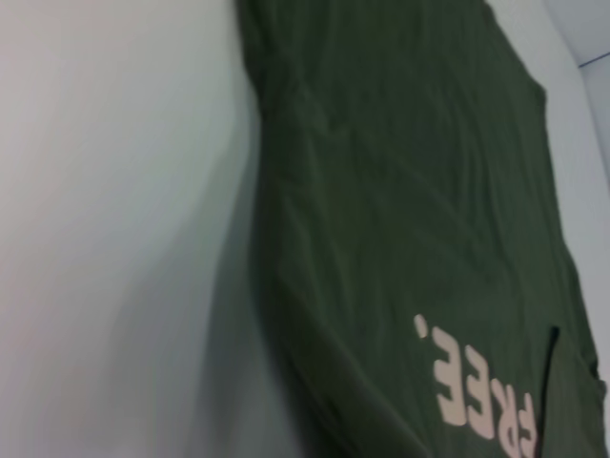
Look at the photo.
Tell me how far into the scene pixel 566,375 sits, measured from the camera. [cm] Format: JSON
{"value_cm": 50}
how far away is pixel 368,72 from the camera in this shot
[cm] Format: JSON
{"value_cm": 37}
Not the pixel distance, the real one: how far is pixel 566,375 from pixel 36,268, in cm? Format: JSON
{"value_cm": 47}
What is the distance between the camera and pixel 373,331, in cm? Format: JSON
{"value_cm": 28}
